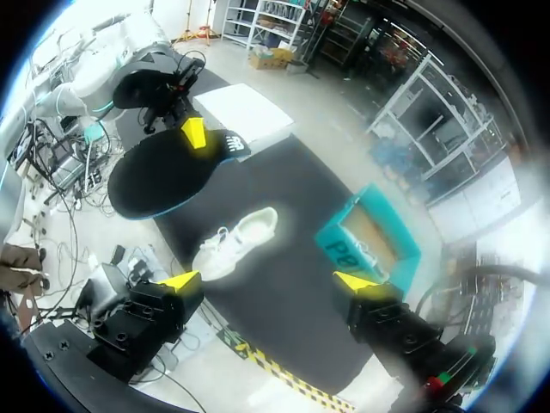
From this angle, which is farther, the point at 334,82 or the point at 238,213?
the point at 334,82

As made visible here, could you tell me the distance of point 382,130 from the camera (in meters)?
2.253

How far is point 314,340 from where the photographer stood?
1.579 feet

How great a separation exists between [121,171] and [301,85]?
332.6 cm

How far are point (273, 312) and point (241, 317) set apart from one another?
0.327ft

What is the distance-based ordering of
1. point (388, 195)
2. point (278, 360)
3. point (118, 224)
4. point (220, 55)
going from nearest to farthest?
1. point (278, 360)
2. point (118, 224)
3. point (388, 195)
4. point (220, 55)

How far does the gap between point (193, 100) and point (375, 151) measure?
231.5 centimetres

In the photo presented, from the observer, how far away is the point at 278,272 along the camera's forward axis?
0.553 meters

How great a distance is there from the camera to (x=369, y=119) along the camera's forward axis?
8.903 ft

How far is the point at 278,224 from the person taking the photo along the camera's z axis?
620 millimetres

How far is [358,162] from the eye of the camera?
2.100 metres

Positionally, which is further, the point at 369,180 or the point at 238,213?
the point at 369,180

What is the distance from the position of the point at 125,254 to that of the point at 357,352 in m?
1.533

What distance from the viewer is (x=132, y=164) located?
5.24 inches

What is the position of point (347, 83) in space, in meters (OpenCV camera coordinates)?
(1.893, -3.034, 3.322)

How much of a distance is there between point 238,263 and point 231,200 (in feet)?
0.694

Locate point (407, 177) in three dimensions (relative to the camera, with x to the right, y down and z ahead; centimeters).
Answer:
(191.7, -42.6, 195.2)

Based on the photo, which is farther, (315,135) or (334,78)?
(334,78)

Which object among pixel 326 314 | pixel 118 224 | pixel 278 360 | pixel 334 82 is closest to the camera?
pixel 278 360

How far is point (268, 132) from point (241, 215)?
332mm

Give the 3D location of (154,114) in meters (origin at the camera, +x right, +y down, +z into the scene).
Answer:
(-0.166, -0.135, 0.198)

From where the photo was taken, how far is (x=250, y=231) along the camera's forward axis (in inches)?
20.91

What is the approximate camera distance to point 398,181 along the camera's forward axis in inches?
82.05
